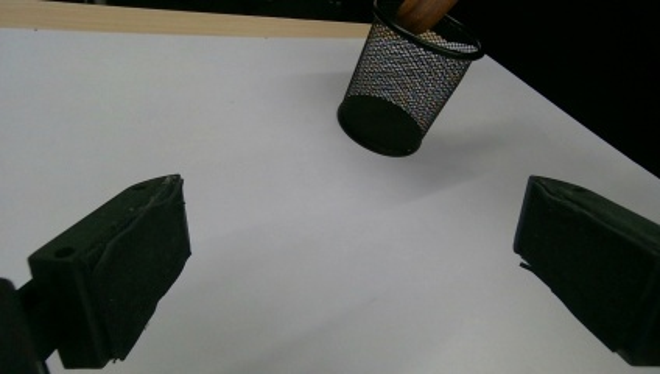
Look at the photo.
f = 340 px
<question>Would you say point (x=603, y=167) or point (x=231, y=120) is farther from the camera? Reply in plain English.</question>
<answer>Point (x=603, y=167), it's more distant.</answer>
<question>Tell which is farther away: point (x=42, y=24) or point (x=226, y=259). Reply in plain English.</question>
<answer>Point (x=42, y=24) is the more distant one.</answer>
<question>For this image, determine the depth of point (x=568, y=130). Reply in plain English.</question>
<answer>I'd estimate 45.4 centimeters.</answer>
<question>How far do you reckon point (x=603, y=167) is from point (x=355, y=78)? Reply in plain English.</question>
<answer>Roughly 34.2 centimeters in a straight line.</answer>
